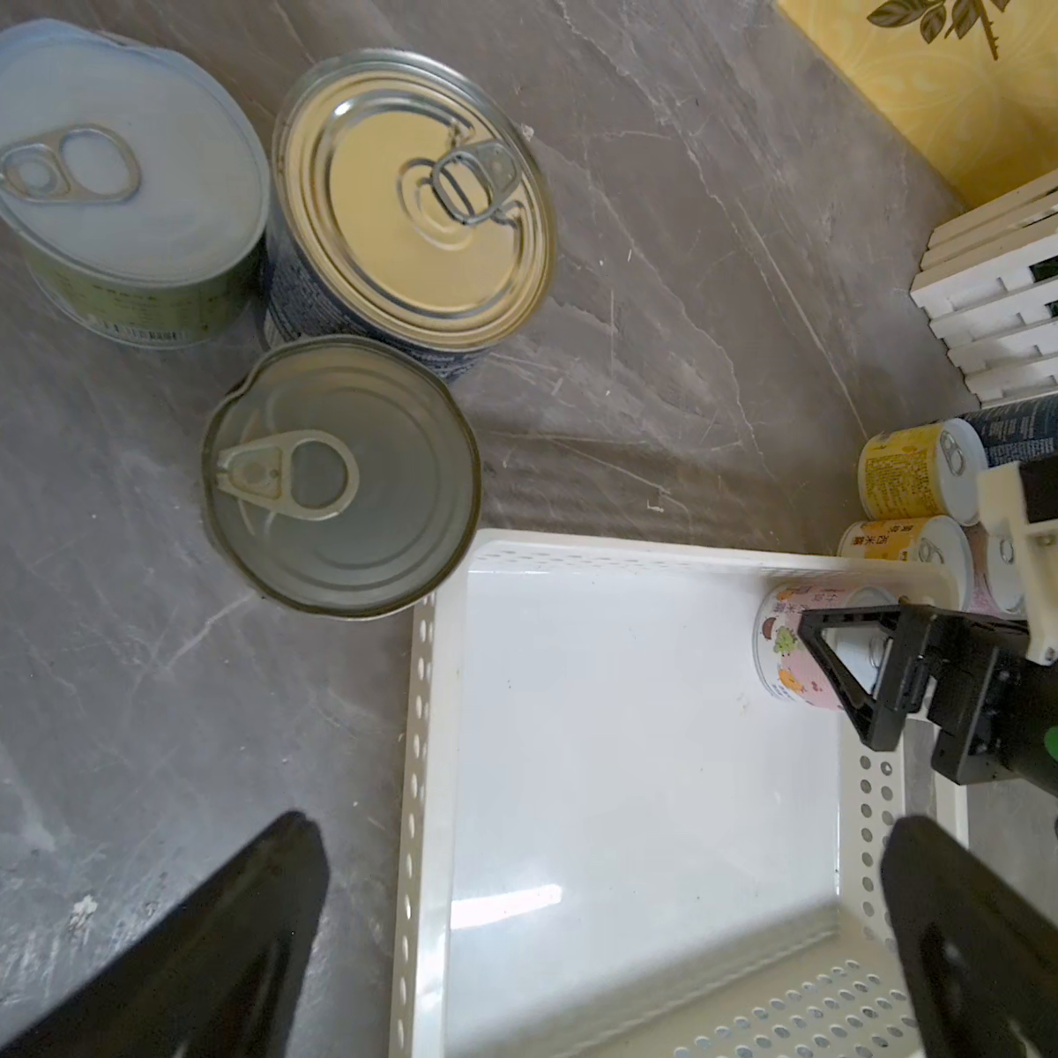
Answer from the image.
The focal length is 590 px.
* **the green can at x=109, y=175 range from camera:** 177 mm
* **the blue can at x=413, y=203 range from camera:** 180 mm
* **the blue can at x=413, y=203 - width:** 84 mm
